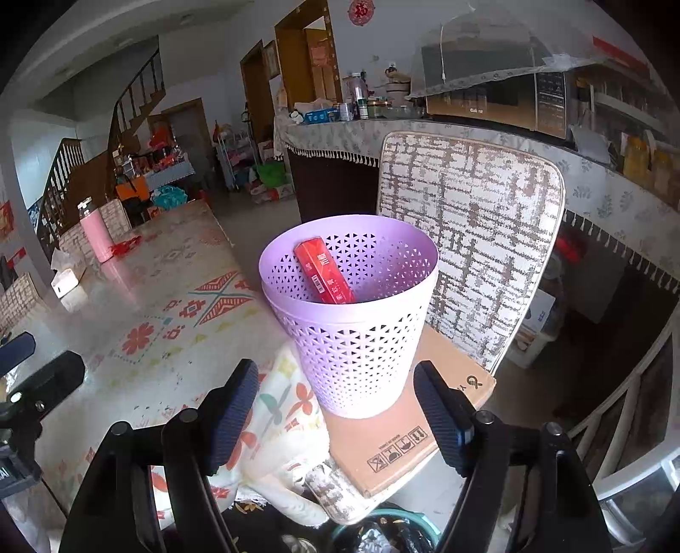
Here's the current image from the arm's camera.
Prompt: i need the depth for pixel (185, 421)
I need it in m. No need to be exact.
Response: 0.07

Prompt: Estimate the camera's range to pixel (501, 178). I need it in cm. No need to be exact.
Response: 34

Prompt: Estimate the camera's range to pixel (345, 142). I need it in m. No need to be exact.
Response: 1.07

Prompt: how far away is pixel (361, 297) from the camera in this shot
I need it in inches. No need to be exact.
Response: 18

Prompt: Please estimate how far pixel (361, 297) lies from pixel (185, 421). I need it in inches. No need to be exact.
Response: 16

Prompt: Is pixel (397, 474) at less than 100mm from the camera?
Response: nope

